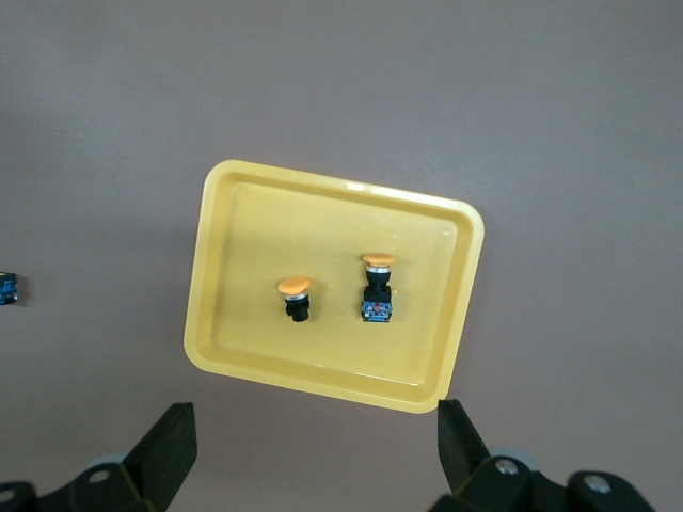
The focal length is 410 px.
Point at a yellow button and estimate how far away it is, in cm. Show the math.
Position in the image: (292, 285)
Endpoints: (279, 288), (309, 283)
Size in the image = sqrt((309 - 279)^2 + (288 - 283)^2) = 30 px
True size ≈ 3.7 cm
Depth = focal length * true size / size in the image = 410 * 3.7 / 30 = 50.6 cm
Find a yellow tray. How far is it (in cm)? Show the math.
Position in the image: (273, 223)
Endpoints: (195, 260), (465, 312)
Size in the image = sqrt((465 - 195)^2 + (312 - 260)^2) = 275 px
True size ≈ 33.1 cm
Depth = focal length * true size / size in the image = 410 * 33.1 / 275 = 49.3 cm
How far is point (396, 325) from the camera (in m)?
0.522
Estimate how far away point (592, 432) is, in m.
0.520
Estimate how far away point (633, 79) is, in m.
0.466
